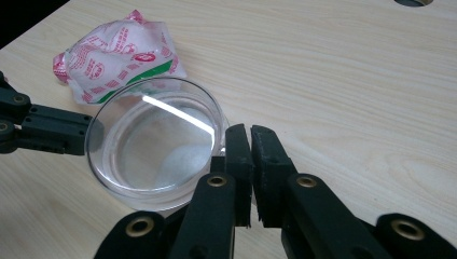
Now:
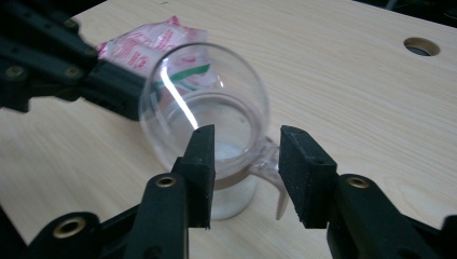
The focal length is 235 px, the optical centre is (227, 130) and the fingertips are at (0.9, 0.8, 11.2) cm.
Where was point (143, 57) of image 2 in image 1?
[99, 64]
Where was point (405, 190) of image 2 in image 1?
[411, 166]
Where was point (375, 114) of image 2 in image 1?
[368, 84]
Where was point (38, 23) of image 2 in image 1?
out of view
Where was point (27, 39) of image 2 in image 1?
out of view
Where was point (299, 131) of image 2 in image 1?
[266, 130]
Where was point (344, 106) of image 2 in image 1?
[331, 80]
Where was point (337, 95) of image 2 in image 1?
[323, 69]
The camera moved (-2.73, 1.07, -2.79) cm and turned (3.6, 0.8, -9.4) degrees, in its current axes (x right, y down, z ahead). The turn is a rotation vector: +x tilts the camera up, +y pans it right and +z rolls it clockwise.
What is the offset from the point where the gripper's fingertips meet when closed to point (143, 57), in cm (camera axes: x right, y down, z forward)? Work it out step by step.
Match in image 1: (99, 64)
Lens distortion: small
Corrected for the turn = (99, 64) rotated by (-3.6, -0.8, 9.4) degrees = (108, 59)
Disparity in x = 108 − 143 = -35 px
Pixels from centre = 108 − 227 = -119 px
Depth = (focal length × move right − pixels from centre × move ahead) / disparity = (235 × (-2.73) − (-119) × (-2.79)) / (-35) = (-641.55 − 332.01) / (-35) = -973.56 / (-35) = 27.8 cm
Right of the camera = (x − centre x) × depth / focal length = (143 − 227) × 27.8 / 235 = -9.9 cm
Down from the camera = (y − centre y) × depth / focal length = (57 − 130) × 27.8 / 235 = -8.6 cm
Offset = (right, down, depth) − fingertips = (-9.9, -8.6, 27.8) − (0.9, 0.8, 11.2) = (-10.8, -9.4, 16.6) cm
Between the fingers? no
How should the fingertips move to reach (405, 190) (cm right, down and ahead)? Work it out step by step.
Match in image 1: (411, 166)
Lens distortion: small
Corrected for the turn = (411, 166) rotated by (-3.6, -0.8, 9.4) degrees = (399, 210)
Disparity in y = 210 − 190 = 20 px
Pixels from centre = 210 − 130 = 80 px
Depth = (focal length × move down − pixels from centre × move ahead) / disparity = (235 × 1.07 − 80 × (-2.79)) / 20 = (251.45 − (-223.2)) / 20 = 474.65 / 20 = 23.7 cm
Right of the camera ≈ 18.2 cm
Down from the camera ≈ 6.2 cm
Offset = (right, down, depth) − fingertips = (18.2, 6.2, 23.7) − (0.9, 0.8, 11.2) = (17.3, 5.4, 12.5) cm
Between the fingers? no
